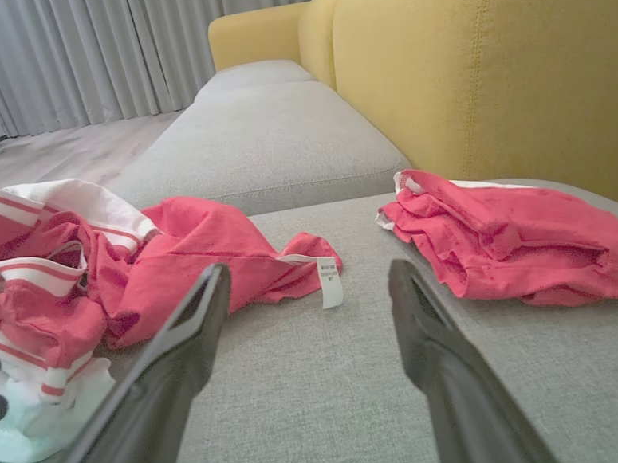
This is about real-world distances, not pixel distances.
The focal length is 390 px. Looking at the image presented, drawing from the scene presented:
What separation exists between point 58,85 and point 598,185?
3930 mm

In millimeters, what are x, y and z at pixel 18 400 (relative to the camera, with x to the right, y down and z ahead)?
(-154, 90, 201)

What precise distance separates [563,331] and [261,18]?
2.83m

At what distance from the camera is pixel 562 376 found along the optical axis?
0.21 metres

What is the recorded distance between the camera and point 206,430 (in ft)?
0.65

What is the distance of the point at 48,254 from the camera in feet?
0.87

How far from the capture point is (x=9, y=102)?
10.882 feet

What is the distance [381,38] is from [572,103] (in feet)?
1.46

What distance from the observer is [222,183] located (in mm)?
649

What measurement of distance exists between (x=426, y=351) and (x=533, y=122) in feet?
1.87

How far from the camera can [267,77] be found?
1829mm

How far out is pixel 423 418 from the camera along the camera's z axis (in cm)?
19.6

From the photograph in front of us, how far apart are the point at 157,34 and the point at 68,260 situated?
3.56 metres

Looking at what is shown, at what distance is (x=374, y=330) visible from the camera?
250mm

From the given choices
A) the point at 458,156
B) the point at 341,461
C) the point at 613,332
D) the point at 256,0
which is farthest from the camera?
the point at 256,0

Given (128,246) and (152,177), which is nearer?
(128,246)

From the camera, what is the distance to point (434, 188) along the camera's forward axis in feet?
1.05

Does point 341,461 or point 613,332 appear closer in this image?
point 341,461

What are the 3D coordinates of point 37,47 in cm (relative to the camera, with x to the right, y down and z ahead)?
(-222.8, -151.5, 318.4)

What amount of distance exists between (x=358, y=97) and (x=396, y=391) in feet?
3.46

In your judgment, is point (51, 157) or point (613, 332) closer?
point (613, 332)

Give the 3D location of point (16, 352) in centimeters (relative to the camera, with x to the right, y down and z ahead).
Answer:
(-17.0, 7.0, 22.0)

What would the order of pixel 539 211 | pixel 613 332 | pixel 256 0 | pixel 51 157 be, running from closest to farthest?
pixel 613 332 → pixel 539 211 → pixel 51 157 → pixel 256 0
